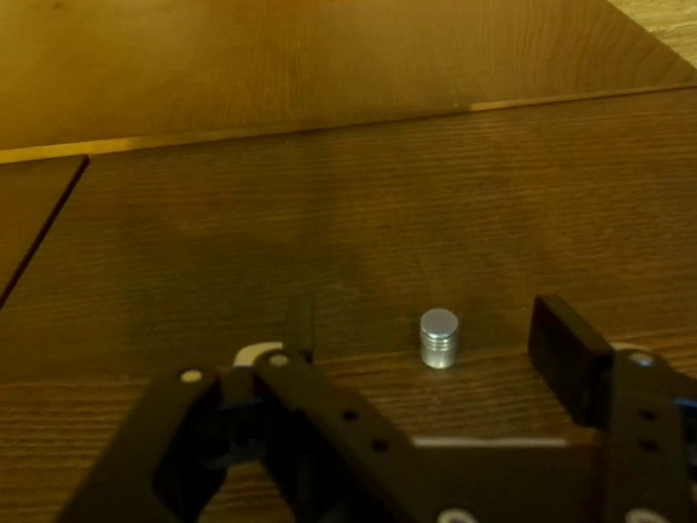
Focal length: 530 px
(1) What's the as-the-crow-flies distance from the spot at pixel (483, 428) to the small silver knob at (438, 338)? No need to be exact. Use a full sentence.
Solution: The direct distance between the spot at pixel (483, 428) and the small silver knob at (438, 338) works out to 3 cm.
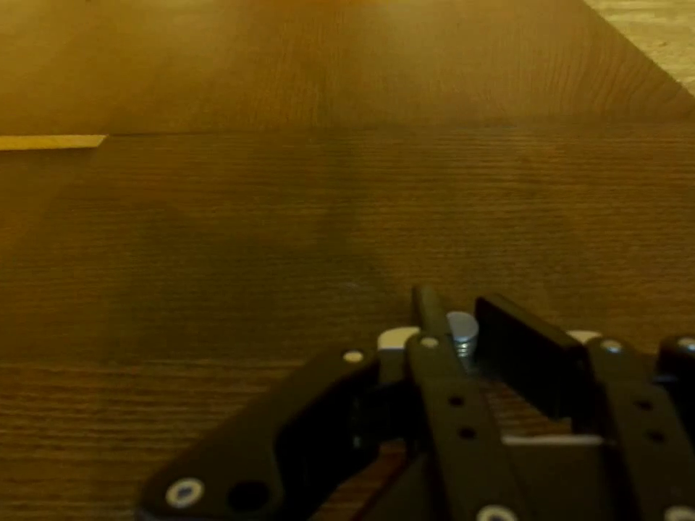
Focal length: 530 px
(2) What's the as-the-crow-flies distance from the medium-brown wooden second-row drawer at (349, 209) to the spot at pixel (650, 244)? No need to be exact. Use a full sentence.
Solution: The direct distance between the medium-brown wooden second-row drawer at (349, 209) and the spot at pixel (650, 244) works out to 13 cm.
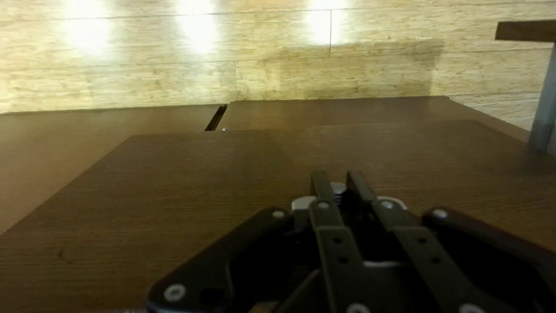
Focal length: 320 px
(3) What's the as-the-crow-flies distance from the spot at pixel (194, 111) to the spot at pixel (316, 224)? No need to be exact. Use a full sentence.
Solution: The direct distance between the spot at pixel (194, 111) and the spot at pixel (316, 224) works out to 93 cm.
